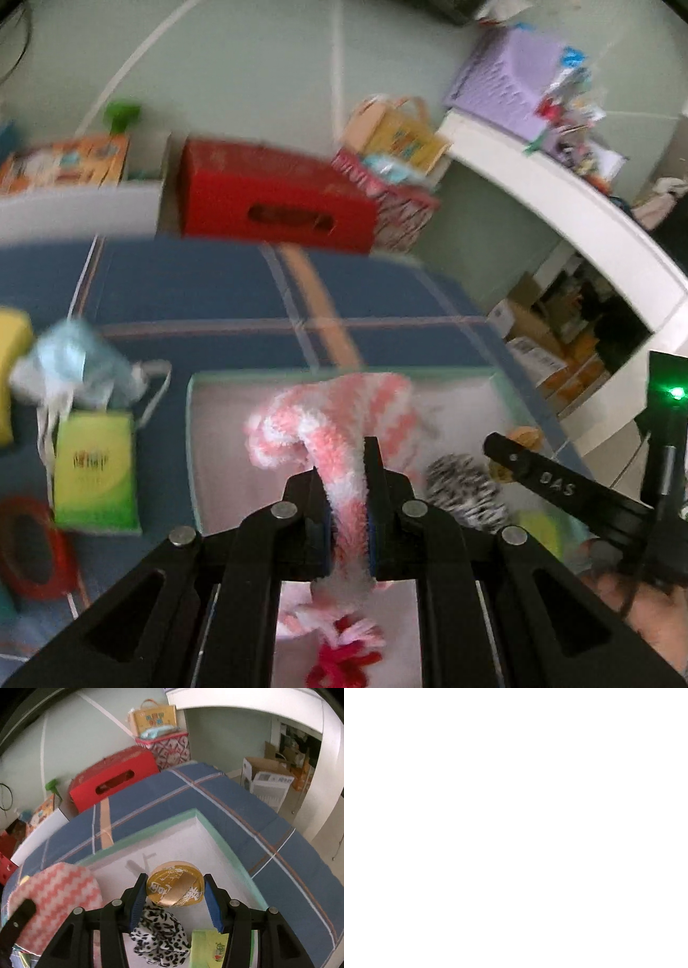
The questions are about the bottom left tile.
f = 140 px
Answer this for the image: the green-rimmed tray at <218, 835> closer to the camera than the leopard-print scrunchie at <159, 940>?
No.

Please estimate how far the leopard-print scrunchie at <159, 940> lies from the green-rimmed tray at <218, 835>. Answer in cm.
13.3 cm.

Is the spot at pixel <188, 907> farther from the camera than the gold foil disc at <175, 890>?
Yes.

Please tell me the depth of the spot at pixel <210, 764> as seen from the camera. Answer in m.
0.919 m.

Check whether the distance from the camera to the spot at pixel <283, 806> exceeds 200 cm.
No.

